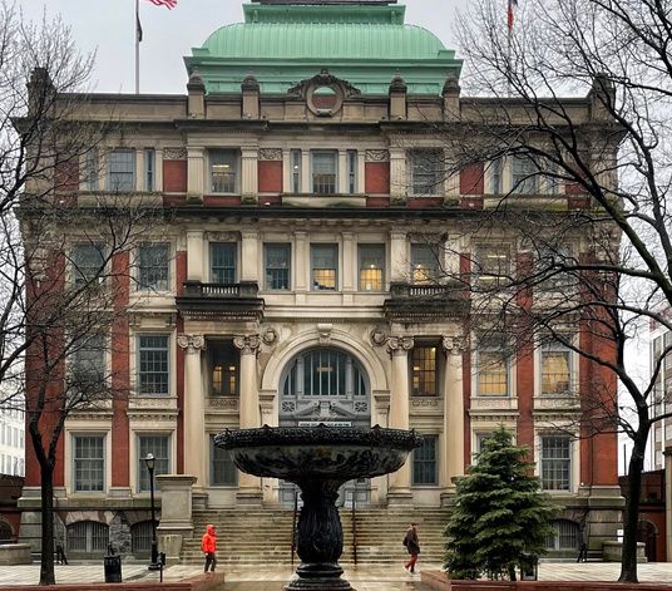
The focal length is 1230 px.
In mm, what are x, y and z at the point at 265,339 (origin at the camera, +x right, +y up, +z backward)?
(-2989, -1854, -51820)

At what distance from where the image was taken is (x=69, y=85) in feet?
95.8

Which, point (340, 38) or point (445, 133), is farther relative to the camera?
point (340, 38)

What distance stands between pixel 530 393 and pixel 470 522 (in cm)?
2395

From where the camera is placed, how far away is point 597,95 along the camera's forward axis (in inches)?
1048

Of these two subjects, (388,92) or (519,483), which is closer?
(519,483)

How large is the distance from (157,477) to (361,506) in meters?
8.77

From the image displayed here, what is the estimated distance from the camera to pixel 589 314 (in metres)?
34.4

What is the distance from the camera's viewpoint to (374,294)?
52502 mm

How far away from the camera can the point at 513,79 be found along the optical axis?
1025 inches

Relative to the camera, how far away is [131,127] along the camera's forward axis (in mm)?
52800

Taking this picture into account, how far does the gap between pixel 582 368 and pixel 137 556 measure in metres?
19.9

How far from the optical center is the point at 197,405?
50.8 m

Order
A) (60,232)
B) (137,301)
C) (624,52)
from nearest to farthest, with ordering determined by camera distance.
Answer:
(624,52)
(60,232)
(137,301)

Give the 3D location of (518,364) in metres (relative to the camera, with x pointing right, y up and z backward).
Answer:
(7.70, -2.91, -51.78)

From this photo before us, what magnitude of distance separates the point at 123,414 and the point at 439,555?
15147 millimetres

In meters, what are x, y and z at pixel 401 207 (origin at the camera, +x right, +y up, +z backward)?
(2.79, 3.72, -52.26)

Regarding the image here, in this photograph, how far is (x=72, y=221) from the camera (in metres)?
35.7

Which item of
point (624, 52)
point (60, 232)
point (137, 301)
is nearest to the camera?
point (624, 52)

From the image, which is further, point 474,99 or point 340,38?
point 340,38

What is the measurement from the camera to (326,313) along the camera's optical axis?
171ft

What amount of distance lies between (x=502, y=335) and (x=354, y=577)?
36.5 feet

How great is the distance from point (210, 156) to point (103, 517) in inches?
628
